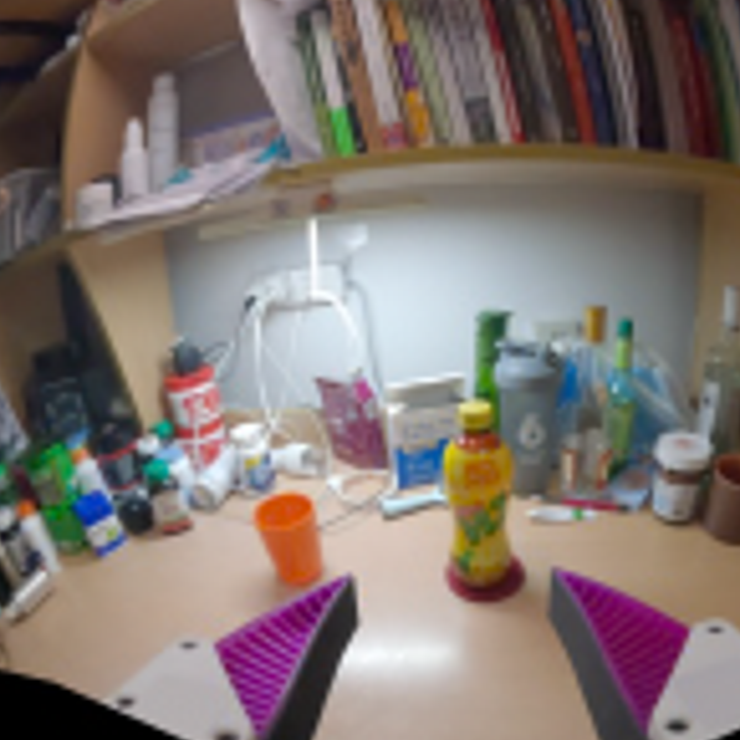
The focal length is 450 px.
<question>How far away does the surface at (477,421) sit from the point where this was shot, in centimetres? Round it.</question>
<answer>Approx. 39 cm.</answer>
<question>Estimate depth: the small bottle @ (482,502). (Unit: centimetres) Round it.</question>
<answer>Approx. 40 cm.</answer>
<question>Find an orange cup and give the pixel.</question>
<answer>(293,538)</answer>
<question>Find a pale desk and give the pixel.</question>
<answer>(451,681)</answer>
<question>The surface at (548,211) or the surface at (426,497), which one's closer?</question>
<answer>The surface at (426,497).</answer>
